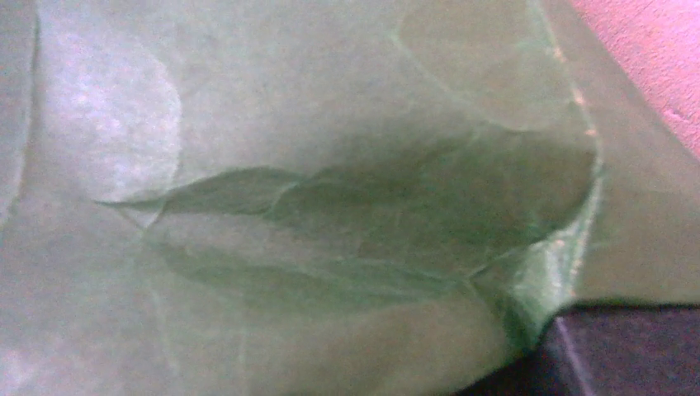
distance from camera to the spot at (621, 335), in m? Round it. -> The spot at (621, 335) sits about 0.03m away.
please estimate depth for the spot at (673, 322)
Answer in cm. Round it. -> Roughly 4cm.
